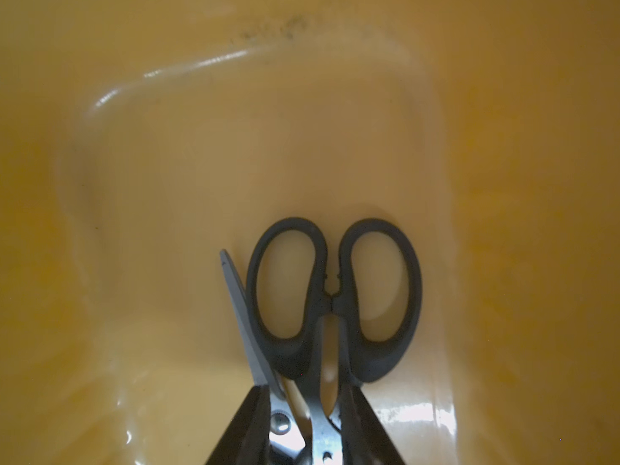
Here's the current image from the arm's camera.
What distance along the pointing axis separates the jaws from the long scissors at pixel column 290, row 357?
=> 11 mm
